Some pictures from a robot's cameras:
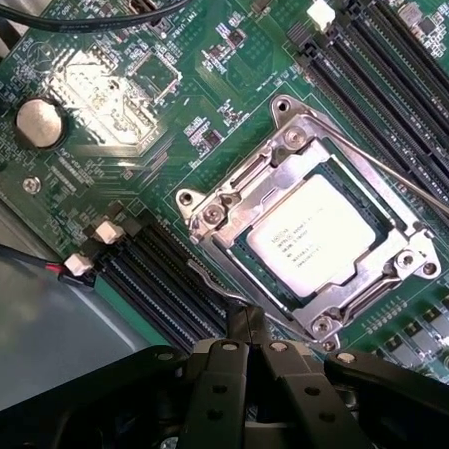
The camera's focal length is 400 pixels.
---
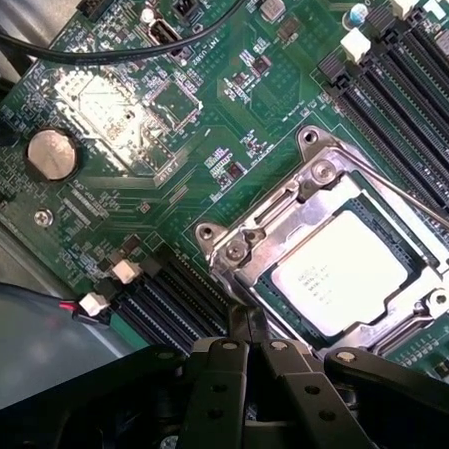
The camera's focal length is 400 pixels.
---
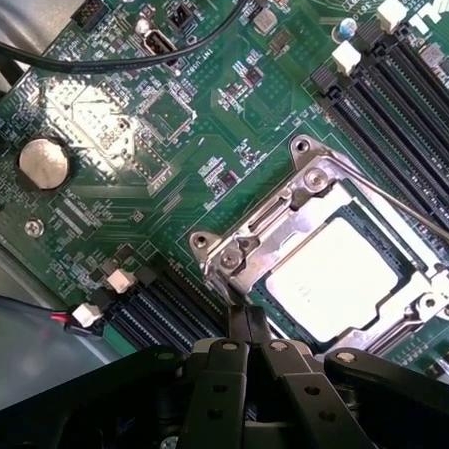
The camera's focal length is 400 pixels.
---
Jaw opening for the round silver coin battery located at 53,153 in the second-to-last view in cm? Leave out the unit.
2
